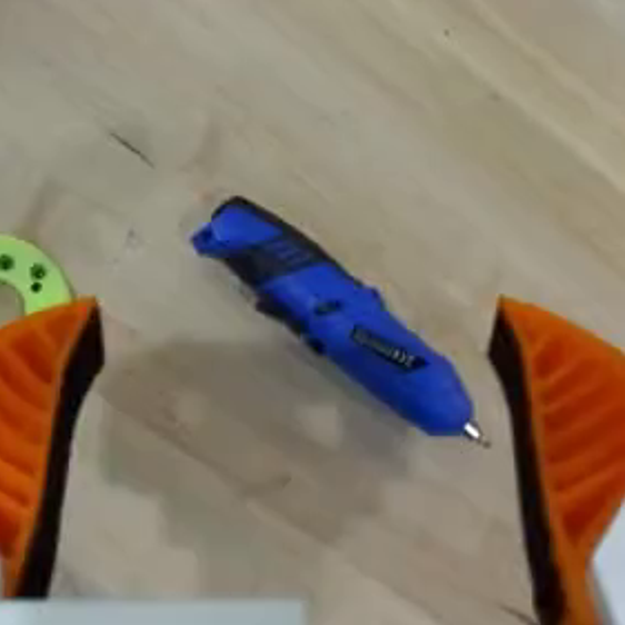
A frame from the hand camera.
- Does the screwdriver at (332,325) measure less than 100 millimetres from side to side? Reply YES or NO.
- YES
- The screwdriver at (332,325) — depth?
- ~48.5 centimetres
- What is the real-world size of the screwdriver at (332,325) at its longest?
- ~20.3 centimetres
